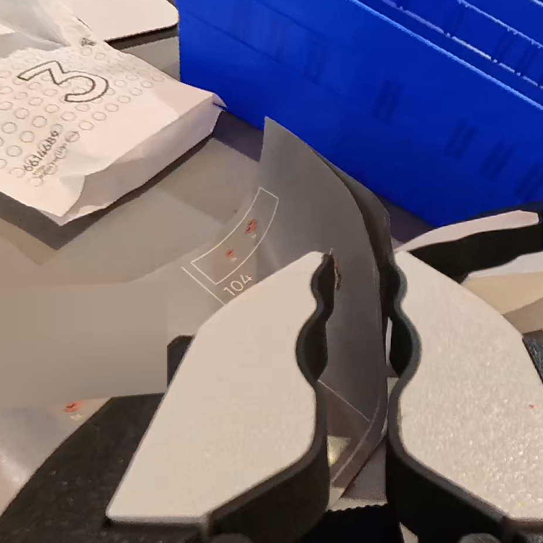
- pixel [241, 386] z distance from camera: 8.4 cm.
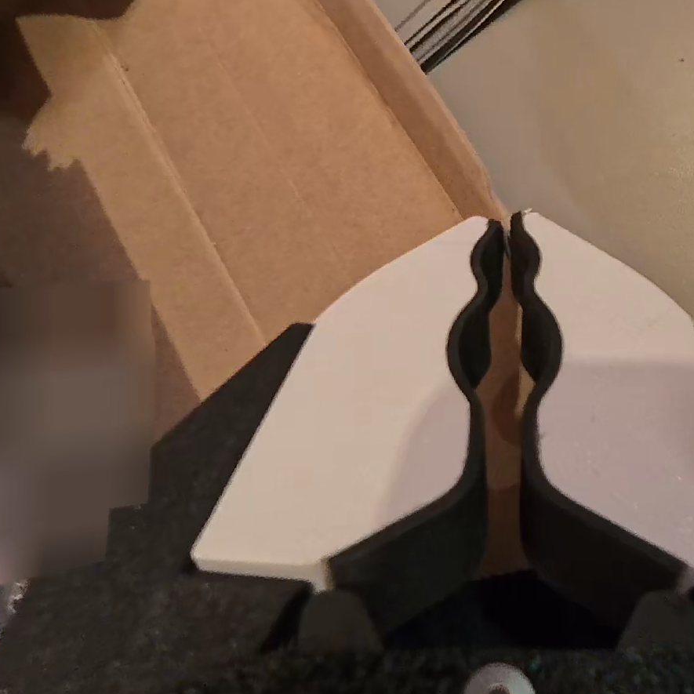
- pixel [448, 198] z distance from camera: 16.7 cm.
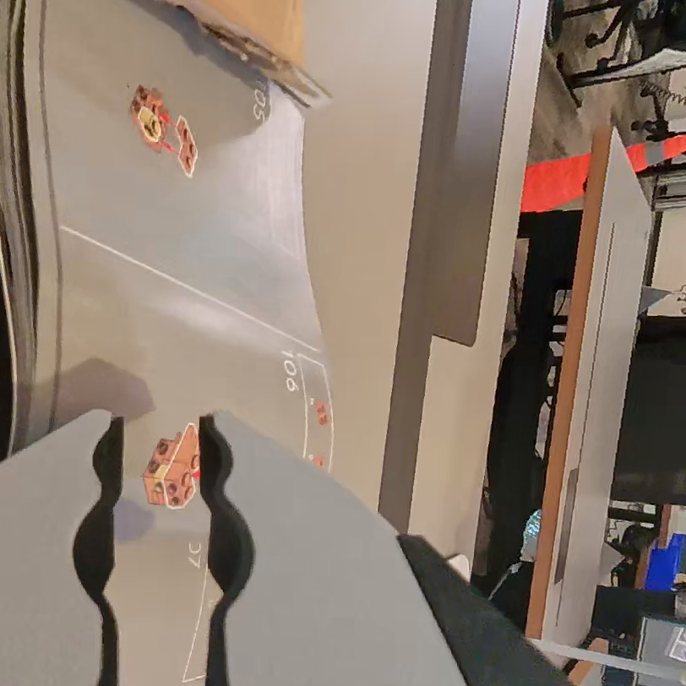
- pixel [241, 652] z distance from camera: 7.2 cm.
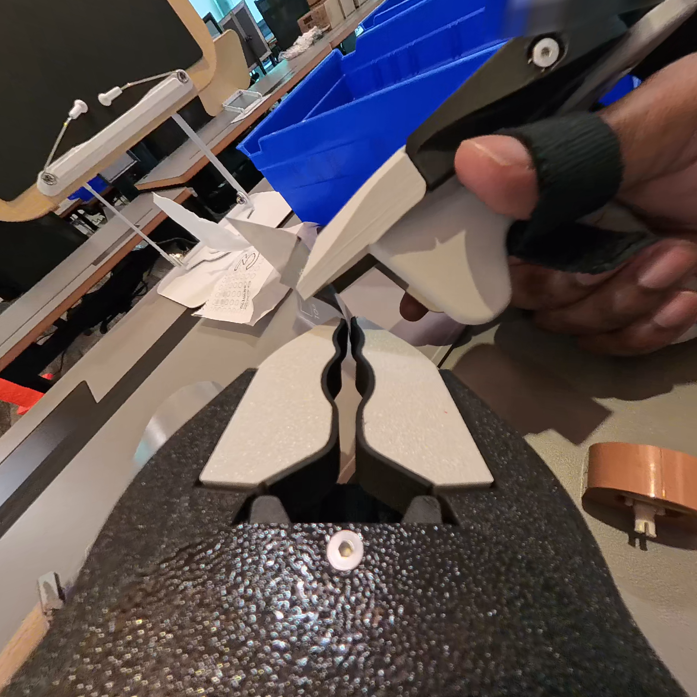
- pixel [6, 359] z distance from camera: 111.4 cm.
